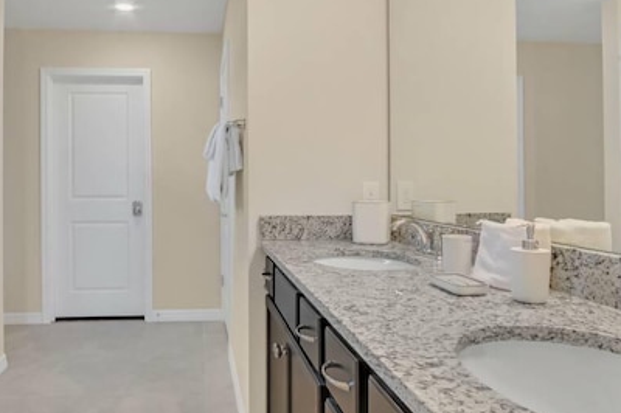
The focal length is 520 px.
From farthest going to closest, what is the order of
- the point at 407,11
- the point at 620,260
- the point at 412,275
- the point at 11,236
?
the point at 11,236 > the point at 407,11 > the point at 412,275 > the point at 620,260

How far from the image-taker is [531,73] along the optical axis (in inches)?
55.0

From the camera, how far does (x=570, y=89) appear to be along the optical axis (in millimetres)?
1256

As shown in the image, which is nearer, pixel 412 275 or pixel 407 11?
pixel 412 275

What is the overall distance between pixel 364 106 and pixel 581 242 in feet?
4.00

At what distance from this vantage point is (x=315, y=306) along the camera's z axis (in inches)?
50.2

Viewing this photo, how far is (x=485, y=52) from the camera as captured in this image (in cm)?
163

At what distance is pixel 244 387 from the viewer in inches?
98.5

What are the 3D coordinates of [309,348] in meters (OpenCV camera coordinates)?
(0.00, 0.37, 1.41)

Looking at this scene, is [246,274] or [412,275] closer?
[412,275]

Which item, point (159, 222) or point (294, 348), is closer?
point (294, 348)

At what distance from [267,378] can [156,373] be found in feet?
4.37

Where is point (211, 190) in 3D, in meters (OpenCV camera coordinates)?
(-0.51, -0.09, 2.69)

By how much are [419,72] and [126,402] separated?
220 centimetres

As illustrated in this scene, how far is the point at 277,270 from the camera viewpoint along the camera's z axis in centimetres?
190

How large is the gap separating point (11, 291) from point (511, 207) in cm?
399

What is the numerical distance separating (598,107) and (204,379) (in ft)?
8.60

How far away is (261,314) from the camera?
228 cm

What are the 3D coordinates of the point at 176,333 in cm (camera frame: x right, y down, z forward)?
(-102, 94, 402)

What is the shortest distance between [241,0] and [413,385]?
2.12 m

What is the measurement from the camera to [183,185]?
430cm

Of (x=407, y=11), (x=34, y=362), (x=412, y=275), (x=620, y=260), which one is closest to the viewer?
(x=620, y=260)

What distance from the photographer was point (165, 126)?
424 centimetres
